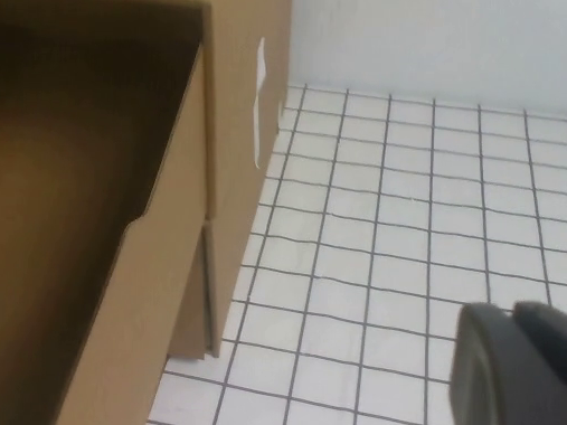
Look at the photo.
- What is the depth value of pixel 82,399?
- 231 millimetres.
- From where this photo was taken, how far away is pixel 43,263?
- 406 millimetres.
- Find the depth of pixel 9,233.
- 417 millimetres.
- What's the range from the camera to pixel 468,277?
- 567 millimetres.
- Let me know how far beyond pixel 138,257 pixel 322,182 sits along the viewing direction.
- 379 millimetres.
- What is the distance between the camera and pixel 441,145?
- 694 millimetres.
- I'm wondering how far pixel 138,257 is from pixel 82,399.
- 63 millimetres.
